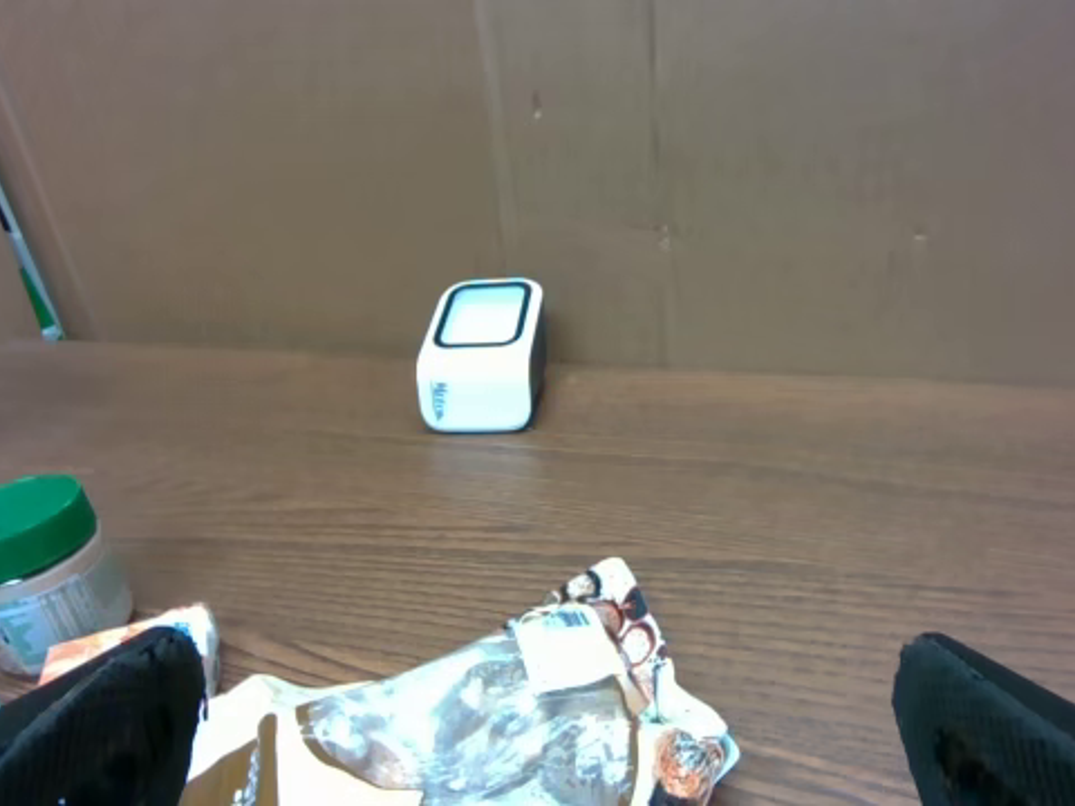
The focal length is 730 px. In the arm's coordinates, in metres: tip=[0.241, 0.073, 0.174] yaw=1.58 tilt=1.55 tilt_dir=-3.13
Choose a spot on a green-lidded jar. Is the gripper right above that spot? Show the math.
Green-lidded jar: pixel (30, 567)
Going straight down, the gripper lands: below the image
Error right in the image ~ -0.265 m
Error up in the image ~ 0.201 m
Image right, in the arm's axes = (cos(yaw), sin(yaw)) = (cos(1.58), sin(1.58)) = (-0.009, 1.000)
Image up, in the arm's axes = (-sin(yaw), cos(yaw)) = (-1.000, -0.009)
Move = error right * image right + error up * image up = -0.265 * (-0.009, 1.000) + 0.201 * (-1.000, -0.009) = (-0.199, -0.267) m
Target = tip + move = (0.241, 0.073) + (-0.199, -0.267) = (0.042, -0.194) m
Distance to move = sqrt((-0.199)**2 + (-0.267)**2) = 0.333 m
Lined up (within 0.02 m)? 0.333 >= 0.02, so no
